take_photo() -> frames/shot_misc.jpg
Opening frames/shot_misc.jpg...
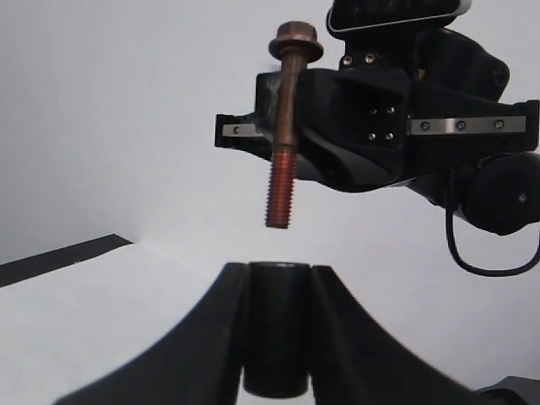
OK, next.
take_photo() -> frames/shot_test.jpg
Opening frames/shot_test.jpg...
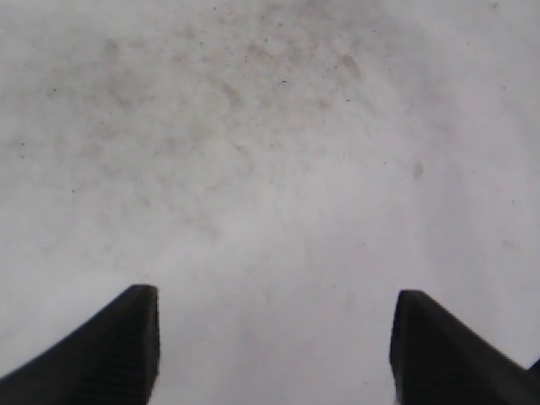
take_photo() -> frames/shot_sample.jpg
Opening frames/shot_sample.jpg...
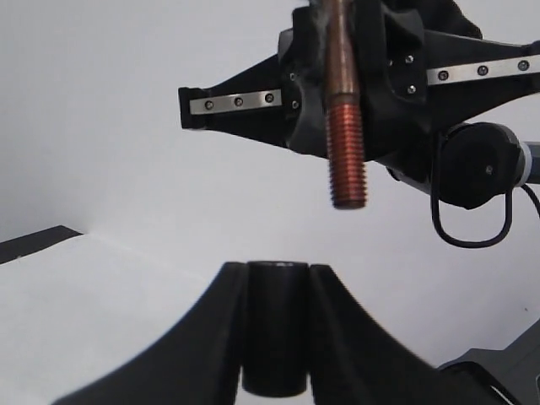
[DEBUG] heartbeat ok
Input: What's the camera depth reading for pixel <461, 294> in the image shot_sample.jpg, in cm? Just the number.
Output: 65.7
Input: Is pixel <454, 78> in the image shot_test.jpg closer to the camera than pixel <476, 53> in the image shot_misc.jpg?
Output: no
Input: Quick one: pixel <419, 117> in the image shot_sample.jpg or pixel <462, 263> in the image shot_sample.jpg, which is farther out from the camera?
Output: pixel <462, 263> in the image shot_sample.jpg
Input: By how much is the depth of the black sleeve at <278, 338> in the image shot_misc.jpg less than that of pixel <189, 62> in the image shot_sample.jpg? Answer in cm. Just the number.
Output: 60.5
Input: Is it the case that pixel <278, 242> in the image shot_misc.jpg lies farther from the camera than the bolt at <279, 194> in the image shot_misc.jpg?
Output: yes
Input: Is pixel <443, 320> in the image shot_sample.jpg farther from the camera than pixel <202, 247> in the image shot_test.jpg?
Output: yes
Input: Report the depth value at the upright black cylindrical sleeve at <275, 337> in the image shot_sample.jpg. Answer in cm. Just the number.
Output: 10.3
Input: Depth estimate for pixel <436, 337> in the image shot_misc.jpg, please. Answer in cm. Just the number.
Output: 68.2
